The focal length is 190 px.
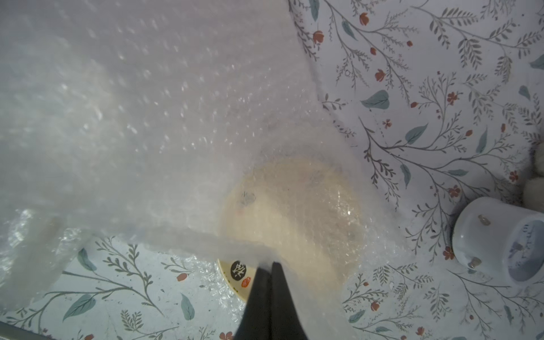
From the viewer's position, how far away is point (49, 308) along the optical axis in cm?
18.5

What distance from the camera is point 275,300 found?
6.9 centimetres

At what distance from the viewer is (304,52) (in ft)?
0.632

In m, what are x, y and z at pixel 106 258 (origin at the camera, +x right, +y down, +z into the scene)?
(-0.162, 0.085, 0.188)

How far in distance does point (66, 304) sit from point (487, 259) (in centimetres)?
44.0

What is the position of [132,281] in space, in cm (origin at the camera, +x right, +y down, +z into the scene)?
(-14.1, 10.9, 19.4)

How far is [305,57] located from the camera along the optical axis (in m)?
0.194

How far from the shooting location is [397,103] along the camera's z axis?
215mm

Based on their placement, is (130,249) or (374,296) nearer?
(130,249)

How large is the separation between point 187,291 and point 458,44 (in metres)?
0.399

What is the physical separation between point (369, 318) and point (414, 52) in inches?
11.85

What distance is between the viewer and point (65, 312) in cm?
18.8

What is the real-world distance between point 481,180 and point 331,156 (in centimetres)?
21.0

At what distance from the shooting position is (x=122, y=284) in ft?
0.632

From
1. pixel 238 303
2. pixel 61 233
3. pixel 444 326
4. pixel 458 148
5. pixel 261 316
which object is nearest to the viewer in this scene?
pixel 261 316

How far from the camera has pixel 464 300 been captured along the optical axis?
0.853 feet

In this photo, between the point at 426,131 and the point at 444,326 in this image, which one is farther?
the point at 444,326
